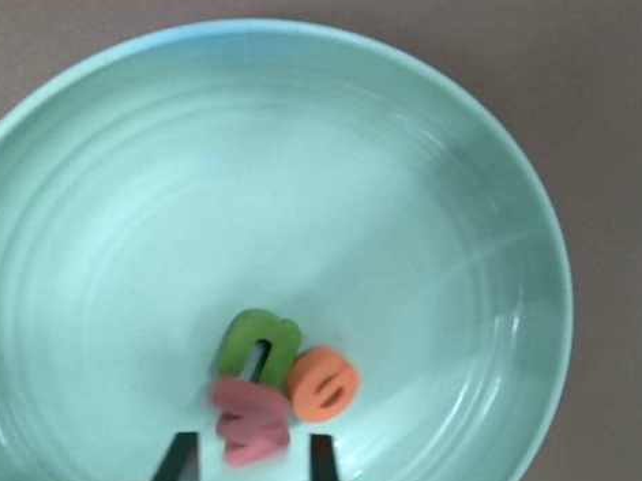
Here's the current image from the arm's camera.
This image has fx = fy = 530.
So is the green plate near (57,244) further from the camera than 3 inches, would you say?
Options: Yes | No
Yes
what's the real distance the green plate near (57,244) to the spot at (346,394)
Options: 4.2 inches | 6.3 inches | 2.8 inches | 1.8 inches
4.2 inches
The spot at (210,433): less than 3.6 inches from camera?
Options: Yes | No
No
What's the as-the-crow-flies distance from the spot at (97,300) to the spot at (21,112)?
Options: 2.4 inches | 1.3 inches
2.4 inches
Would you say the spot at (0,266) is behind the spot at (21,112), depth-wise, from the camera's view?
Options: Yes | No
Yes
